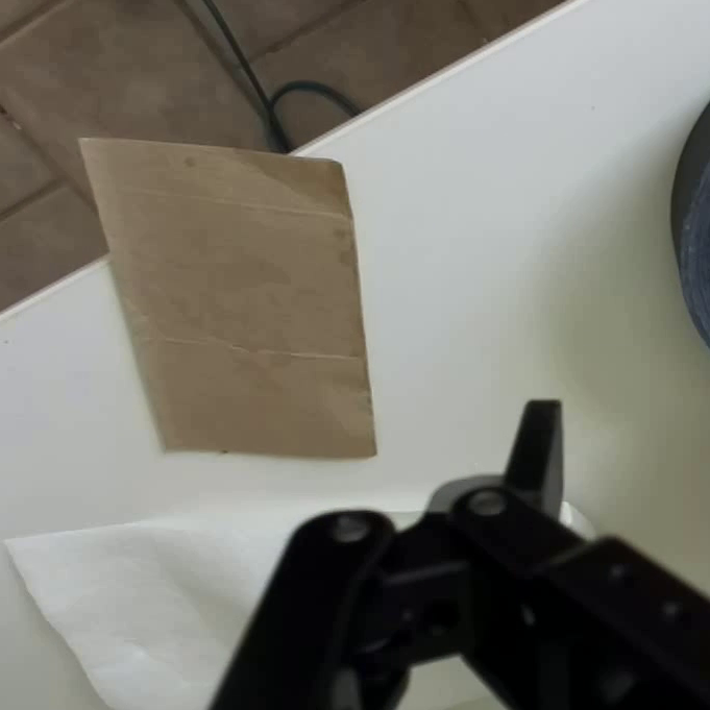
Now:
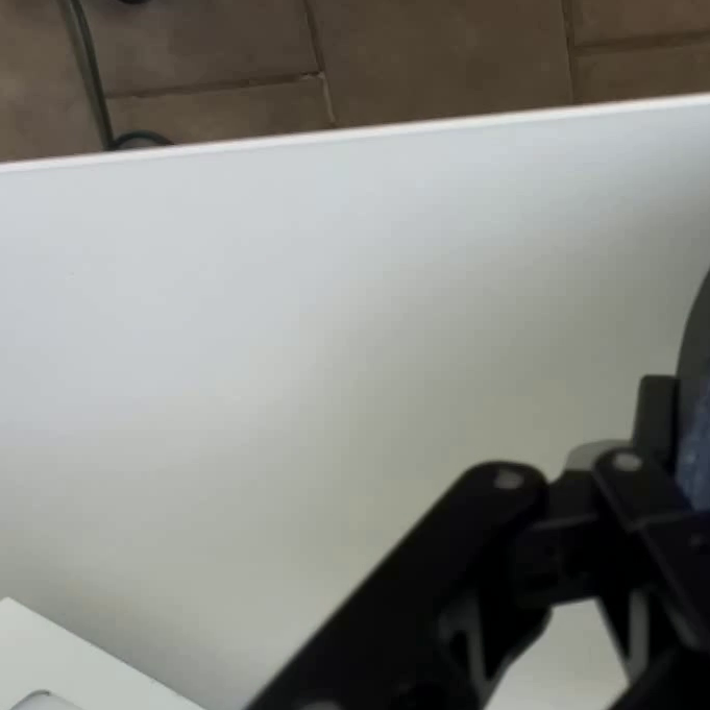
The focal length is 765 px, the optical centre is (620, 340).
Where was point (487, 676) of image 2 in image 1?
on the gripper
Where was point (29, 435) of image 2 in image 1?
out of view
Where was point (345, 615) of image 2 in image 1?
on the gripper
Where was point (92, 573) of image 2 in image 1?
out of view
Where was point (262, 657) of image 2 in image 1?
out of view
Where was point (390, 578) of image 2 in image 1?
on the gripper
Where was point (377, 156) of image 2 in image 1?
out of view
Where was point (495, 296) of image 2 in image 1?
out of view
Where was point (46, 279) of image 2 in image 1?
out of view
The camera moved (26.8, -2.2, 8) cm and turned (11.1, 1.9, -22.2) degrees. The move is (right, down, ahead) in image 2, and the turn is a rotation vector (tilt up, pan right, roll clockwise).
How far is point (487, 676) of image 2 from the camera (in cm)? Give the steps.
Same point in image 1: it moves with the camera, so can't triangulate
Depth by eye ≈ 10.4 cm
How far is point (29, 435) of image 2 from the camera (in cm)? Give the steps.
Same point in image 1: out of view, so can't triangulate
Depth by eye ≈ 25.2 cm
